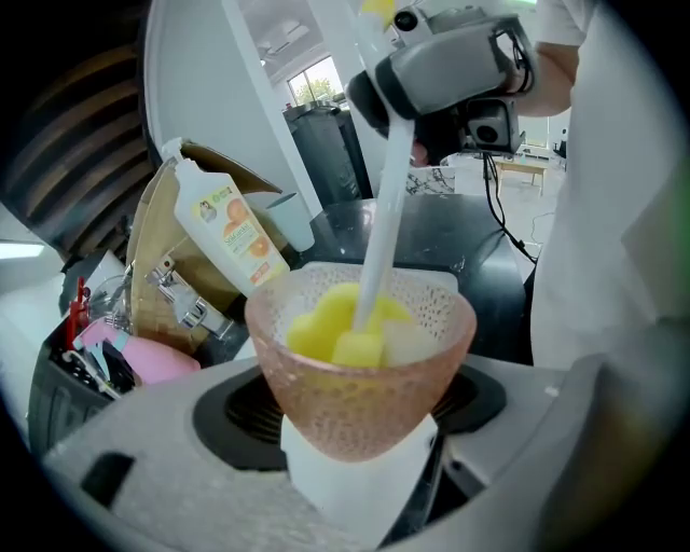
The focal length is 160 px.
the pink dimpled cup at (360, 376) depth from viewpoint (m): 0.04
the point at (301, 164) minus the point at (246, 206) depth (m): 0.46
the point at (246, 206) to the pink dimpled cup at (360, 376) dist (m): 0.29
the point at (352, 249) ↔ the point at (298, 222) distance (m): 0.13
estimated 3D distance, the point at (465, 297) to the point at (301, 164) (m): 0.85
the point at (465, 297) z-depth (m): 0.18
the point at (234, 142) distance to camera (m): 0.60
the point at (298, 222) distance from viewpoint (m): 0.33
